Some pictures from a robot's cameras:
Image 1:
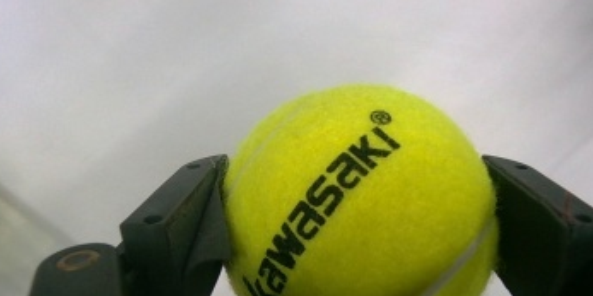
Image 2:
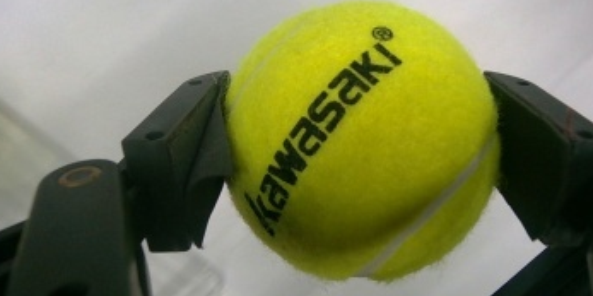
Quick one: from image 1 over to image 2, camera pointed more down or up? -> down
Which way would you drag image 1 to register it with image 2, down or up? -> up
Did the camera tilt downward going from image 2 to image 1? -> no
